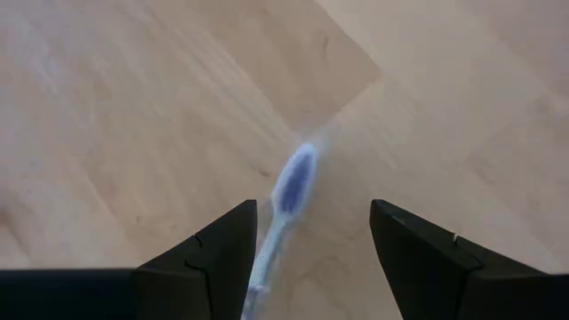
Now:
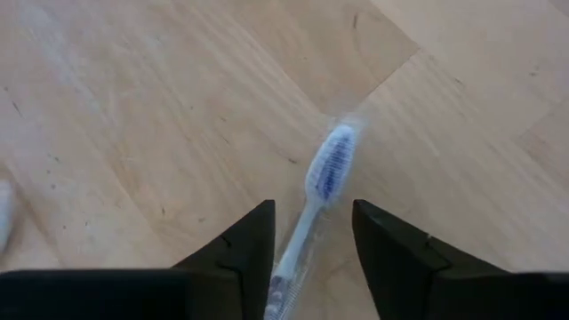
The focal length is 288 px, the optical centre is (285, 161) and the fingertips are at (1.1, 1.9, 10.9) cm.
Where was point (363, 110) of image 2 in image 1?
[330, 128]
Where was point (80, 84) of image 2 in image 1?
[60, 93]
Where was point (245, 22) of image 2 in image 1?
[223, 41]
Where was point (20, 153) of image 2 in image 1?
out of view
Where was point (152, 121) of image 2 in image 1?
[129, 131]
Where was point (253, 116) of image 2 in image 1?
[227, 129]
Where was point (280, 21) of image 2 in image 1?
[255, 41]
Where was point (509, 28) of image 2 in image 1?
[462, 59]
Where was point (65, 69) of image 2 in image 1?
[46, 79]
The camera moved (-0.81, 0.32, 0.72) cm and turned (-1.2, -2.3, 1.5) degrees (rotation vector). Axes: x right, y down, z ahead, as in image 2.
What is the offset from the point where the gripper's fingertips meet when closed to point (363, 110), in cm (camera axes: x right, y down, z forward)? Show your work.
In image 1: (330, 128)
Lens distortion: small
Without the rotation = (330, 128) rotated by (1.2, 2.3, -1.5) degrees = (341, 120)
Shift in x = 341 - 363 = -22 px
Pixels from centre = 341 - 285 = 56 px
Depth = (focal length · move right - pixels from centre · move ahead) / shift = (288 · (-0.81) - 56 · 0.72) / (-22) = (-233.28 - 40.32) / (-22) = -273.6 / (-22) = 12.4 cm
Right of the camera = (x - centre x) · depth / focal length = (363 - 285) · 12.4 / 288 = 3.4 cm
Down from the camera = (y - centre y) · depth / focal length = (110 - 161) · 12.4 / 288 = -2.2 cm
Offset = (right, down, depth) - fingertips = (3.4, -2.2, 12.4) - (1.1, 1.9, 10.9) = (2.3, -4.1, 1.5) cm
Is that point where the fingertips would close? no
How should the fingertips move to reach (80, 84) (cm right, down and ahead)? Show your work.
In image 1: (60, 93)
Lens distortion: small
Without the rotation = (60, 93) rotated by (1.2, 2.3, -1.5) degrees = (75, 94)
Shift in y = 94 - 84 = 10 px
Pixels from centre = 94 - 161 = -67 px
Depth = (focal length · move down - pixels from centre · move ahead) / shift = (288 · 0.32 - (-67) · 0.72) / 10 = (92.16 - (-48.24)) / 10 = 140.4 / 10 = 14.0 cm
Right of the camera = (x - centre x) · depth / focal length = (80 - 285) · 14.0 / 288 = -10.0 cm
Down from the camera = (y - centre y) · depth / focal length = (84 - 161) · 14.0 / 288 = -3.7 cm
Offset = (right, down, depth) - fingertips = (-10.0, -3.7, 14.0) - (1.1, 1.9, 10.9) = (-11.1, -5.6, 3.1) cm
Is that point where the fingertips would close? no
